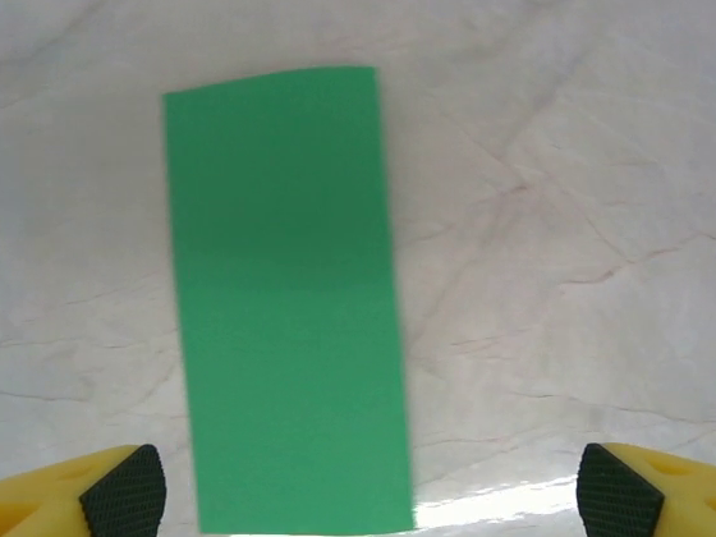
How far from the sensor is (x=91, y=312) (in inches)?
8.48

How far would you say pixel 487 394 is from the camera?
8.54 inches

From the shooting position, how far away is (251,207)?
8.57 inches

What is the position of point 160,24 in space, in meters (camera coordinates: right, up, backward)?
(-0.086, 0.106, -0.220)

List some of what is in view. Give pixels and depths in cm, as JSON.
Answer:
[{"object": "green paper", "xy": [289, 304], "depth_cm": 21.7}]

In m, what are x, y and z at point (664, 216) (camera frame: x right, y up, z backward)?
(0.136, 0.023, -0.221)

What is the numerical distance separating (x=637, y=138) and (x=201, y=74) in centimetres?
19.4

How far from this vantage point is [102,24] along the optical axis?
8.63 inches

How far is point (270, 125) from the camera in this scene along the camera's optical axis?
0.718 feet

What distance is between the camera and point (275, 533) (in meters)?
0.214

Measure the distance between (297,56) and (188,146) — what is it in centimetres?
6.1

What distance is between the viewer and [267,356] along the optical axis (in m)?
0.216

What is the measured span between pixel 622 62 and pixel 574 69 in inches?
0.86

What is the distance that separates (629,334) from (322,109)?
0.167 m

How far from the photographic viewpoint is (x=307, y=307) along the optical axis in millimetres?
217
